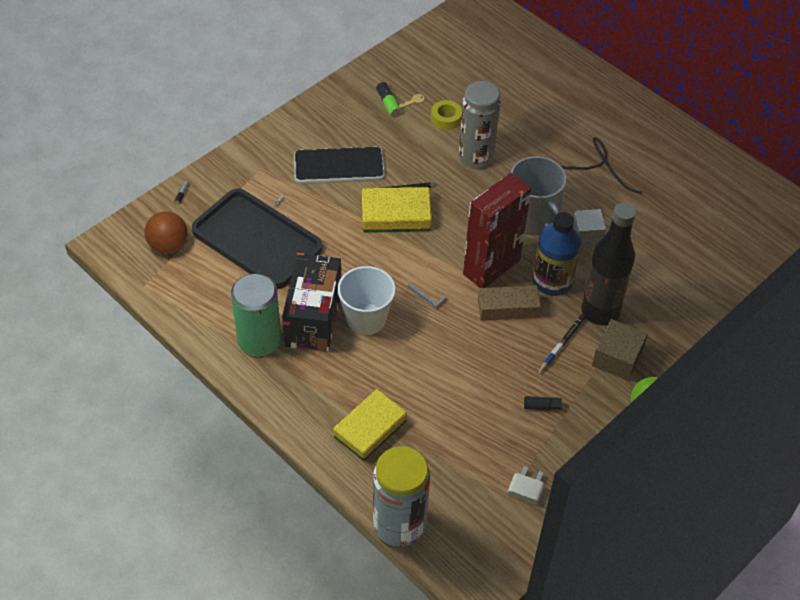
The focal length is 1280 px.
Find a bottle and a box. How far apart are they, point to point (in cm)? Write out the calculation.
Bottle: pixel (610, 269), depth ≈ 184.8 cm
Box: pixel (312, 302), depth ≈ 187.0 cm
Gap across the image ≈ 43.3 cm
Depth gap = 187.0 - 184.8 = 2.2 cm
Total distance = sqrt(gap across the image^2 + depth gap^2) = sqrt(43.3^2 + 2.2^2) = 43.4 cm
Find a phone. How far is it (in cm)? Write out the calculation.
Location: (338, 165)
Opposite edges: (294, 166), (383, 163)
Apparent span = sqrt((383 - 294)^2 + (166 - 163)^2) = 89 px
Physical span ≈ 14.8 cm
Distance from the camera = focal length * physical span / apparent span = 1280 * 14.8 / 89 = 212.9 cm
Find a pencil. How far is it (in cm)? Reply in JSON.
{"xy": [563, 341], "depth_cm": 192.4}
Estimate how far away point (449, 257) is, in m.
2.029
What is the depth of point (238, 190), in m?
2.085
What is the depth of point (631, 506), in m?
1.463
